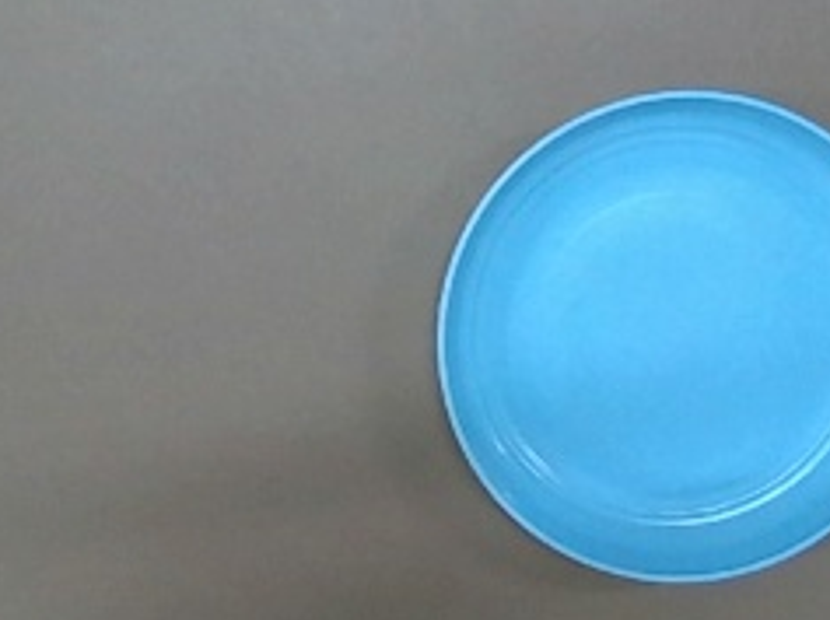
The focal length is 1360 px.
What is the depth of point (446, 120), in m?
0.55
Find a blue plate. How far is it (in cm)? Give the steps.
Position in the image: (684, 302)
Edge pixels: (684, 92), (684, 579)
Size in pixels = 579 − 92 = 487 px
True size ≈ 19.5 cm
Distance from the camera = focal length × true size / size in pixels = 1360 × 19.5 / 487 = 54.5 cm
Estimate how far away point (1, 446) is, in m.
0.56
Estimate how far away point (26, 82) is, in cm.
54.7
